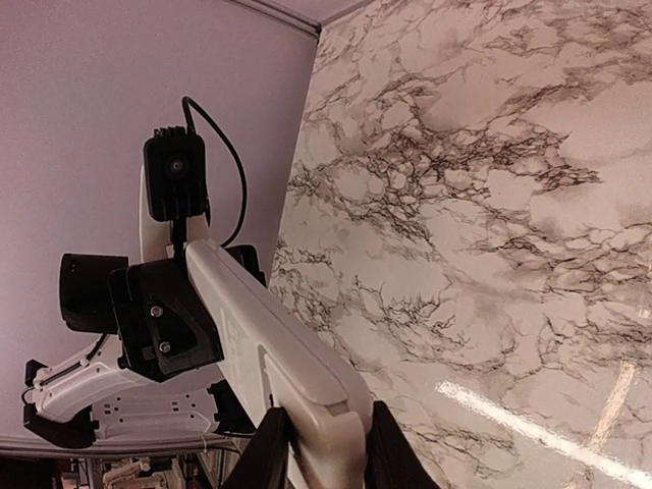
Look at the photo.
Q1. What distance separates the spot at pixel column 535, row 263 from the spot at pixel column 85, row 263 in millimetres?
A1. 391 mm

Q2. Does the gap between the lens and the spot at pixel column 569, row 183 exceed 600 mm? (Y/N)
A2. N

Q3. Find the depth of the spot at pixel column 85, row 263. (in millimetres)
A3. 235 mm

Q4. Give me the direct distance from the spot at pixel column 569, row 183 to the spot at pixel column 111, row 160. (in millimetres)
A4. 690 mm

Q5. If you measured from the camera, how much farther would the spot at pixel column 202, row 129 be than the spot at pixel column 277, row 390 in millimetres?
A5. 556 mm

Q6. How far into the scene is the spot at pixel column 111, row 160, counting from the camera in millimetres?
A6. 562 mm

